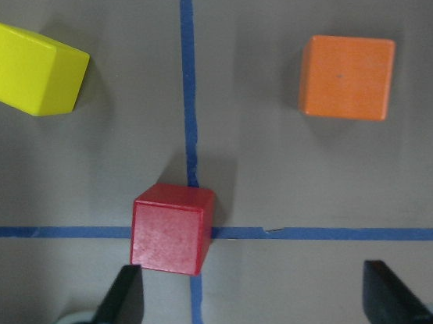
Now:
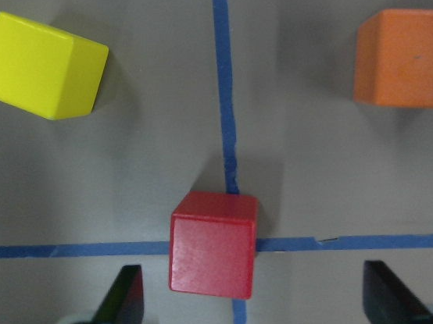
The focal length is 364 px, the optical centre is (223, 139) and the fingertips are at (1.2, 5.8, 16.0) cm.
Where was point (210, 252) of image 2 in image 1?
[166, 234]
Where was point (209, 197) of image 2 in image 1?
[172, 188]
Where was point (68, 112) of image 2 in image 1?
[51, 109]
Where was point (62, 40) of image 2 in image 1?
[46, 49]
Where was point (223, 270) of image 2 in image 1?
[176, 250]
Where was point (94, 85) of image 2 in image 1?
[76, 87]
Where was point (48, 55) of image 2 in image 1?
[34, 61]
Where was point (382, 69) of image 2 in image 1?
[311, 84]
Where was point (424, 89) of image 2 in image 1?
[345, 103]
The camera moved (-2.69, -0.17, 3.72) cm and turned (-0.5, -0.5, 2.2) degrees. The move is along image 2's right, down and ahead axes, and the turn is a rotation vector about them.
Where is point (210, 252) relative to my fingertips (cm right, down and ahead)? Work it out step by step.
In image 1: (166, 234)
Lens distortion: small
Without the rotation = (166, 234) rotated by (0.5, 0.5, -2.2) degrees = (173, 233)
Shift in x = 173 − 210 = -37 px
Pixels from centre = 173 − 223 = -50 px
Depth = (focal length × move right − pixels from centre × move ahead) ÷ shift = (364 × (-2.69) − (-50) × 3.72) ÷ (-37) = (-979.16 − (-186)) ÷ (-37) = -793.16 ÷ (-37) = 21.4 cm
Right of the camera = (x − centre x) × depth ÷ focal length = (210 − 223) × 21.4 ÷ 364 = -0.8 cm
Down from the camera = (y − centre y) × depth ÷ focal length = (252 − 139) × 21.4 ÷ 364 = 6.6 cm
From the fingertips = (right, down, depth) − fingertips = (-0.8, 6.6, 21.4) − (1.2, 5.8, 16.0) = (-2.0, 0.8, 5.4) cm
Between the fingers? no
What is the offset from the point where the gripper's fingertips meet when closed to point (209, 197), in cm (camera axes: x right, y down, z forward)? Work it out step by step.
In image 1: (172, 188)
Lens distortion: small
Without the rotation = (172, 188) rotated by (0.5, 0.5, -2.2) degrees = (177, 187)
Shift in x = 177 − 209 = -32 px
Pixels from centre = 177 − 223 = -46 px
Depth = (focal length × move right − pixels from centre × move ahead) ÷ shift = (364 × (-2.69) − (-46) × 3.72) ÷ (-32) = (-979.16 − (-171.12)) ÷ (-32) = -808.04 ÷ (-32) = 25.3 cm
Right of the camera = (x − centre x) × depth ÷ focal length = (209 − 223) × 25.3 ÷ 364 = -1.0 cm
Down from the camera = (y − centre y) × depth ÷ focal length = (197 − 139) × 25.3 ÷ 364 = 4.0 cm
From the fingertips = (right, down, depth) − fingertips = (-1.0, 4.0, 25.3) − (1.2, 5.8, 16.0) = (-2.2, -1.8, 9.3) cm
Between the fingers? no
